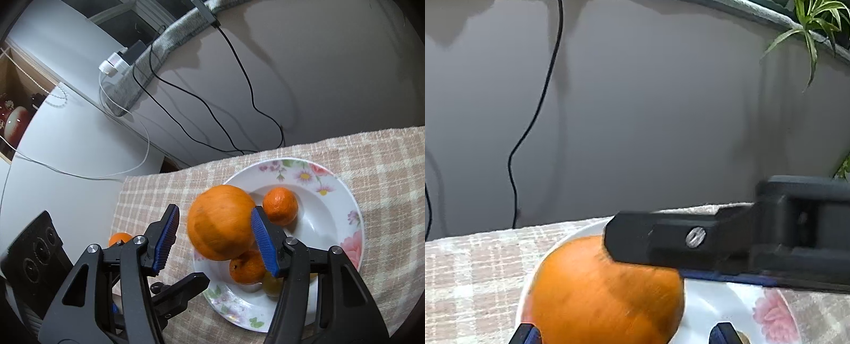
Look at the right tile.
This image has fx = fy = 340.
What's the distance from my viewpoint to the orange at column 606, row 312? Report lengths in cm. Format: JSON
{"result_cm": 13.0}
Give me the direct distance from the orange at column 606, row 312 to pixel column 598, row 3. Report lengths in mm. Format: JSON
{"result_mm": 311}
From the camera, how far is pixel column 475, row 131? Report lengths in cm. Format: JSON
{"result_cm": 36.1}
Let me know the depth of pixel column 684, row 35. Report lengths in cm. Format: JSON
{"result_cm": 39.3}
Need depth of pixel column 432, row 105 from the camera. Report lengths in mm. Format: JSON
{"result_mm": 317}
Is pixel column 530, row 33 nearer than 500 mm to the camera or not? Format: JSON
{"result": true}
